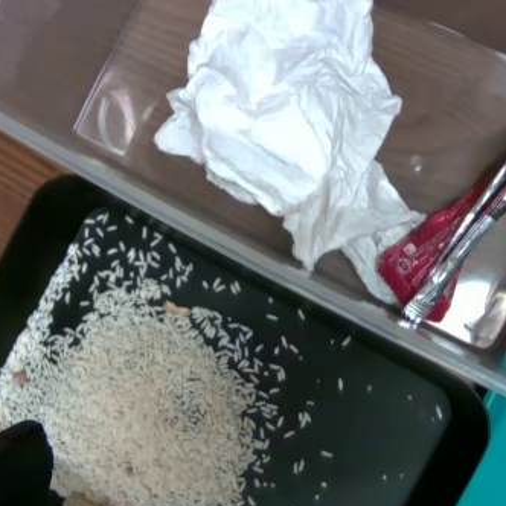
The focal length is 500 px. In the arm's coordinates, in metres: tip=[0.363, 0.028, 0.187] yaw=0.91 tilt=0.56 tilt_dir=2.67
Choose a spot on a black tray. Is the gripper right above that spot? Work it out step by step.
Black tray: at (377, 427)
Where the gripper would land: (326, 367)
Gap right in the image ≈ 0.029 m
Gap up in the image ≈ -0.033 m
Image right, in the arm's axes = (cos(yaw), sin(yaw)) = (cos(0.91), sin(0.91)) = (0.614, 0.790)
Image up, in the arm's axes = (-sin(yaw), cos(yaw)) = (-0.790, 0.614)
Move = gap right × image right + gap up × image up = 0.029 × (0.614, 0.790) + (-0.033) × (-0.790, 0.614) = (0.044, 0.003) m
Goal = tip + move = (0.363, 0.028) + (0.044, 0.003) = (0.407, 0.031) m
Length of the move = √(0.044² + 0.003²) = 0.044 m
Lined up (within 0.02 m)? 0.044 ≥ 0.02, so no
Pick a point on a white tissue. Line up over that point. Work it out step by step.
White tissue: at (285, 105)
Where the gripper would land: (326, 367)
Gap right in the image ≈ -0.021 m
Gap up in the image ≈ 0.142 m
Image right, in the arm's axes = (cos(yaw), sin(yaw)) = (cos(0.91), sin(0.91)) = (0.614, 0.790)
Image up, in the arm's axes = (-sin(yaw), cos(yaw)) = (-0.790, 0.614)
Move = gap right × image right + gap up × image up = -0.021 × (0.614, 0.790) + 0.142 × (-0.790, 0.614) = (-0.125, 0.071) m
Goal = tip + move = (0.363, 0.028) + (-0.125, 0.071) = (0.238, 0.099) m
Length of the move = √((-0.125)² + 0.071²) = 0.144 m
Lined up to begin with (within 0.02 m)? 0.144 ≥ 0.02, so no
